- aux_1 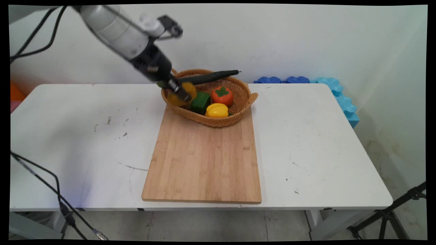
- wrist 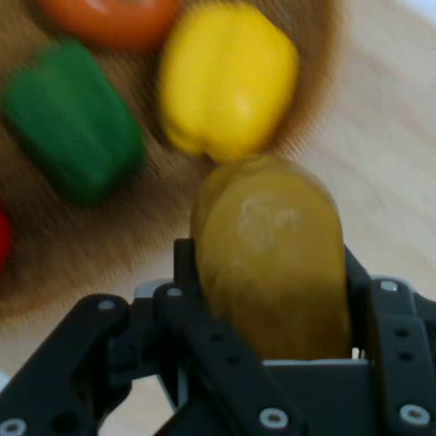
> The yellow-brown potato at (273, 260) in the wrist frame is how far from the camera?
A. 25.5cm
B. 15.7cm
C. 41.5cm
B
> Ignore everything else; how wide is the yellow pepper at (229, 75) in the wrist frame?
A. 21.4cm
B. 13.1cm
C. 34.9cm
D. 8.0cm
D
